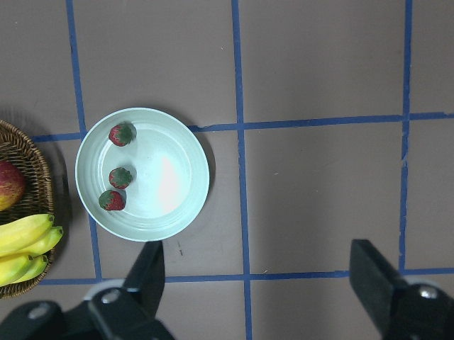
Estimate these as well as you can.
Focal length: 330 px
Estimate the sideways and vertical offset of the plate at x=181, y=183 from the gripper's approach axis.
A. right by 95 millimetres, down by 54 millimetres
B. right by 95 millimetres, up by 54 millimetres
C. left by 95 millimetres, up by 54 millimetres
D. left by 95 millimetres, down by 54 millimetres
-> D
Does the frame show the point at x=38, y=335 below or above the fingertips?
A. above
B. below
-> B
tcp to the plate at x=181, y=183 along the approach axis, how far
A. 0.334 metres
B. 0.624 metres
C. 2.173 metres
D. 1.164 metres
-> A
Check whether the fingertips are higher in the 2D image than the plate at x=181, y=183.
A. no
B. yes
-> A
